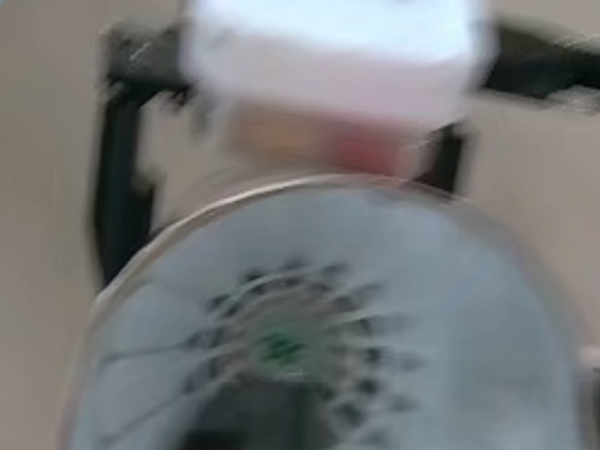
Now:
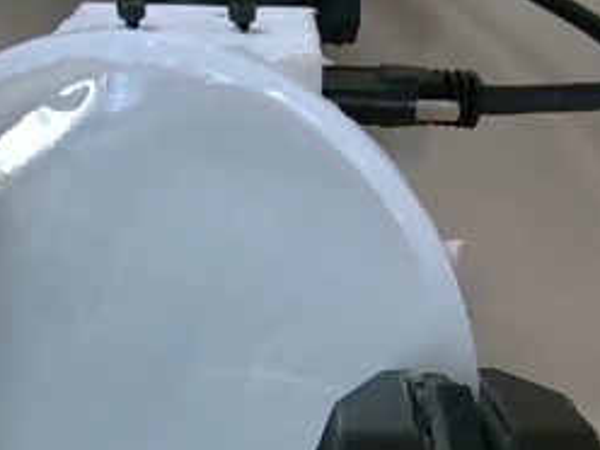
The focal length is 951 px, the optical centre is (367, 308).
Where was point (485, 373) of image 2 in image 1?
on the gripper
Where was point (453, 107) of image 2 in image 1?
moved
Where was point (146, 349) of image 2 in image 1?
out of view
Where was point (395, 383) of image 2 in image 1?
on the gripper
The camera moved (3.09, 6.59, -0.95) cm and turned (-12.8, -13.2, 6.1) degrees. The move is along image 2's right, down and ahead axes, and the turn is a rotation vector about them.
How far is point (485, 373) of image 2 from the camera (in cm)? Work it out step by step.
Same point in image 1: it moves with the camera, so can't triangulate
Depth: about 9.4 cm
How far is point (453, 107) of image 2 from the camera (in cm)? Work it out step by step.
Same point in image 1: it moved, so can't triangulate
Depth: about 19.0 cm
